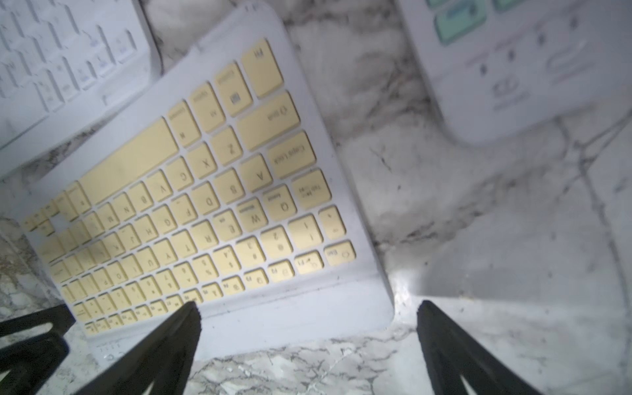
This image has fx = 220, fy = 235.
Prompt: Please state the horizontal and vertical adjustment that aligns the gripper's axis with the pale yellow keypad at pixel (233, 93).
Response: 3.8 centimetres left, then 8.0 centimetres up

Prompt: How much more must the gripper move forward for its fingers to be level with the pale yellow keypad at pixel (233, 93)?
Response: 5.4 centimetres

